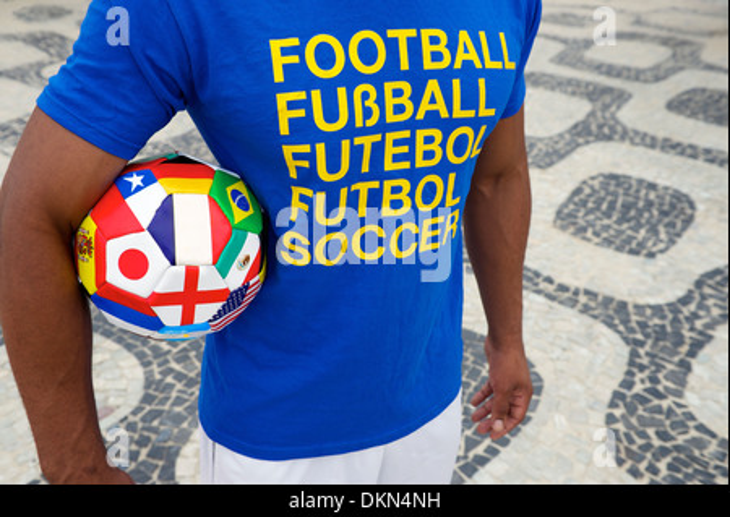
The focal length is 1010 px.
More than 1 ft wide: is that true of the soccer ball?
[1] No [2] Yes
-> 1
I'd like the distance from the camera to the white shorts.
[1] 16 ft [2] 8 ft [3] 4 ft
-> 3
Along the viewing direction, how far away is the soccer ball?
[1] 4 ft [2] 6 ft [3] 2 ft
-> 1
